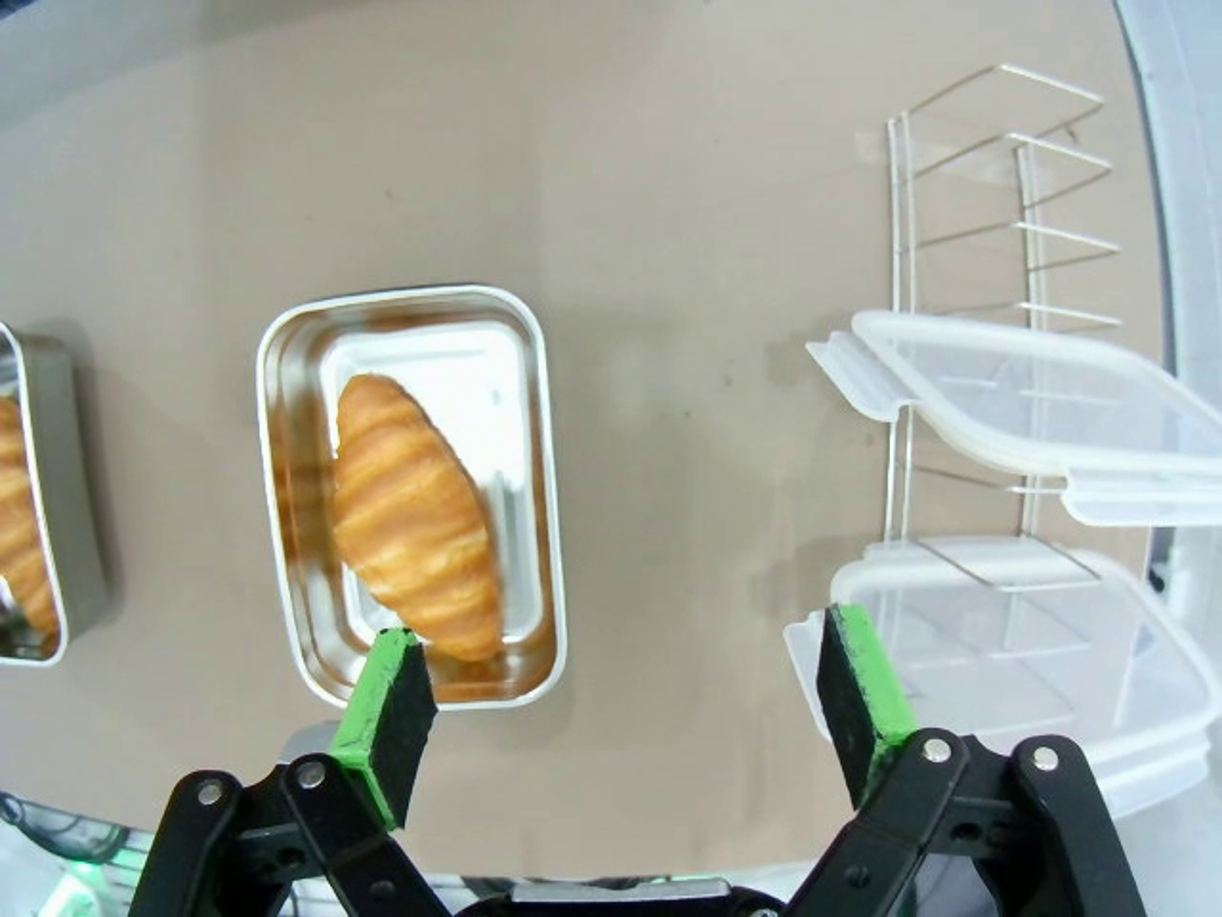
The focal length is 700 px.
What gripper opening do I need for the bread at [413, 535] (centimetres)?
7 cm
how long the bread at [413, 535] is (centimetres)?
14 cm
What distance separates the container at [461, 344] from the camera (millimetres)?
327 mm
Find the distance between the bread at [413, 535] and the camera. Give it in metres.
0.30 m
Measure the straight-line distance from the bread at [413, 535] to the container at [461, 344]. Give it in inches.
4 in
